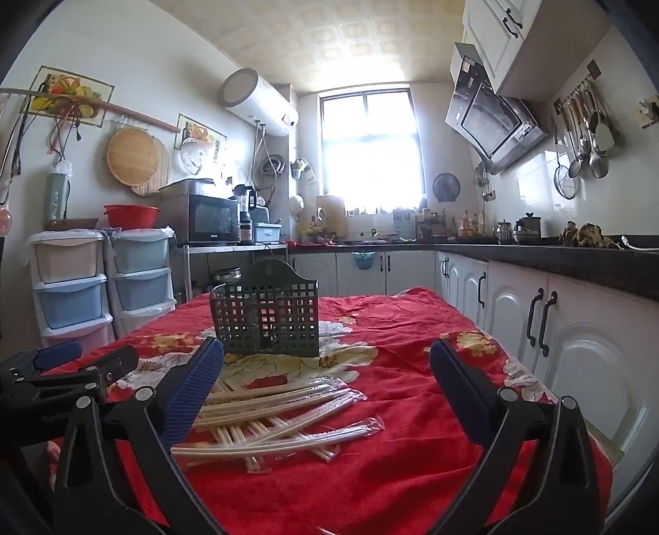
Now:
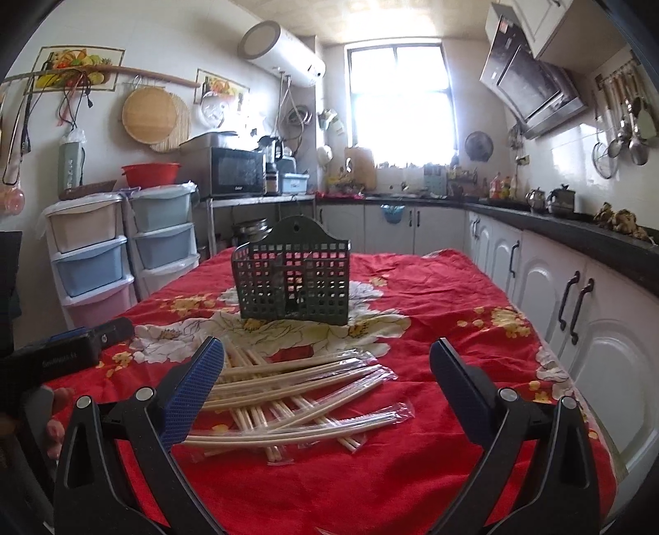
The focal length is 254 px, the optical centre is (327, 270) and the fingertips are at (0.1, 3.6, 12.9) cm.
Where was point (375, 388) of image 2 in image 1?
[345, 408]
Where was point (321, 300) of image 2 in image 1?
[293, 335]
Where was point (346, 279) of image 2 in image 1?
[315, 315]
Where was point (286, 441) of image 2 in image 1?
[265, 452]
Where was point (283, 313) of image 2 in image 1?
[259, 349]
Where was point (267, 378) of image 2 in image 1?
[245, 401]
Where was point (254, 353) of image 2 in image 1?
[232, 382]
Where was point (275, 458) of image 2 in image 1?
[254, 468]
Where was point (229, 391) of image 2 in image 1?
[210, 412]
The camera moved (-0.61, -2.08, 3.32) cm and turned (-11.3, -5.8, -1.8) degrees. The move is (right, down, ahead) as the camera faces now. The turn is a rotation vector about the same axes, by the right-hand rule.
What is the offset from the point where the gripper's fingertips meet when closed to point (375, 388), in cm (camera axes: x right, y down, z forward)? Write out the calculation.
In image 1: (345, 408)
Lens distortion: too large to triangulate
Depth ≈ 24.1 cm
Right of the camera ≈ 5.0 cm
Down from the camera ≈ 12.3 cm
From the fingertips = (right, down, depth) - fingertips = (5.0, 12.3, 24.1) - (0.1, 3.6, 12.9) = (4.9, 8.7, 11.2) cm
Between the fingers? no
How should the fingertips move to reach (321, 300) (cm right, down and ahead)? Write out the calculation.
In image 1: (293, 335)
Lens distortion: too large to triangulate
Depth ≈ 36.5 cm
Right of the camera = (x - centre x) × depth / focal length = (321 - 327) × 36.5 / 254 = -0.9 cm
Down from the camera = (y - centre y) × depth / focal length = (300 - 270) × 36.5 / 254 = 4.3 cm
From the fingertips = (right, down, depth) - fingertips = (-0.9, 4.3, 36.5) - (0.1, 3.6, 12.9) = (-1.0, 0.7, 23.6) cm
Between the fingers? no
